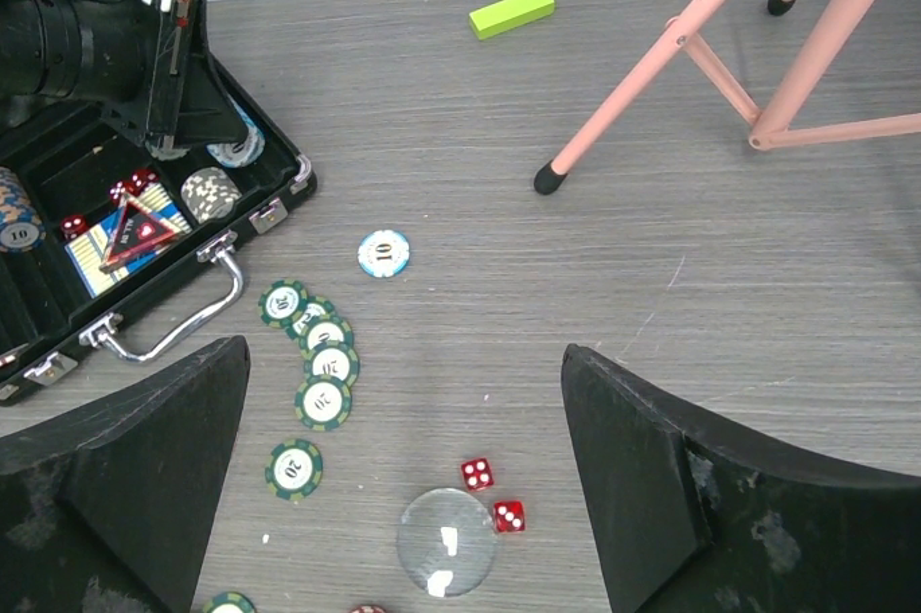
Operator: From the tips of the fingers, how far forward along the approach axis is the red die at 473,471, in millimeters?
Robot: 65 mm in the pointing direction.
Operator: From the tips of the fingers, how far forward along the approach axis is the case handle, in millimeters?
Robot: 219 mm in the pointing direction.
Operator: Tell me whether the case handle is left or right of the end effector.
Robot: Left.
